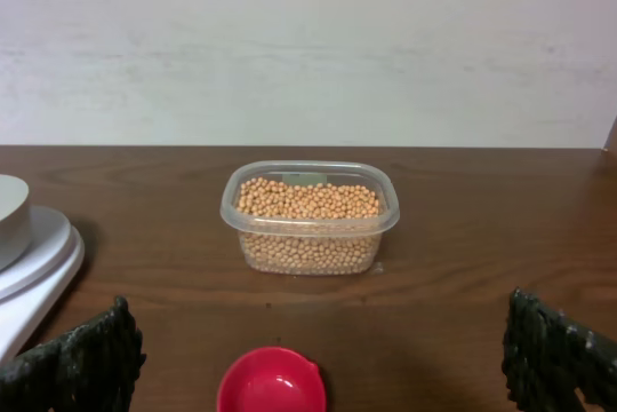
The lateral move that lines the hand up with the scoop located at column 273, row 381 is 2.7 cm to the left.
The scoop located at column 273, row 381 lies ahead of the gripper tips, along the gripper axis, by 9.9 cm.
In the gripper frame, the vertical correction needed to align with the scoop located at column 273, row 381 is 13.3 cm down.
